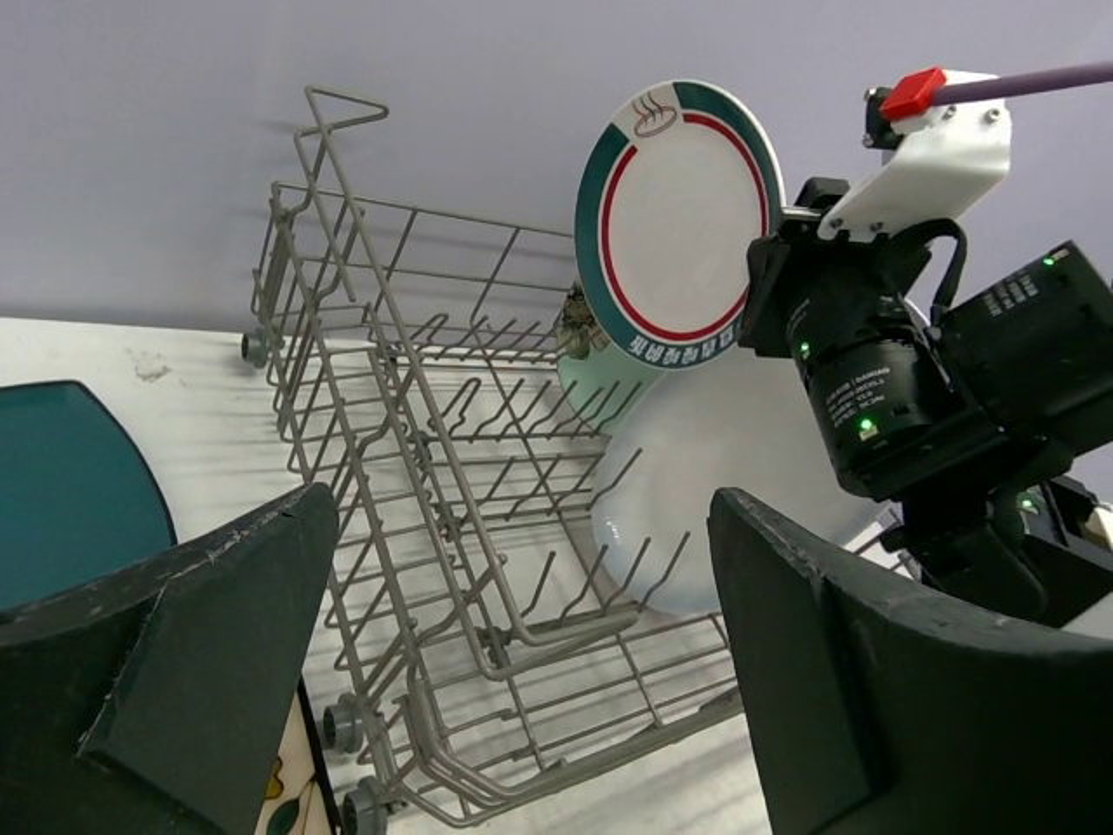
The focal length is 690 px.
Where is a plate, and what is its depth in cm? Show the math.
Position in the image: (682, 187)
Edge pixels: (626, 350), (719, 90)
Size in the image = sqrt((719 - 626)**2 + (350 - 90)**2) = 276 px
Actual size ~ 19.7 cm
Distance from the camera = focal length * actual size / size in the image = 690 * 19.7 / 276 = 49.2 cm
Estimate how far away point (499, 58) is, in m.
0.527
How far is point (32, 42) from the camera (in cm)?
40.8
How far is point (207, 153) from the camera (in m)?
0.497
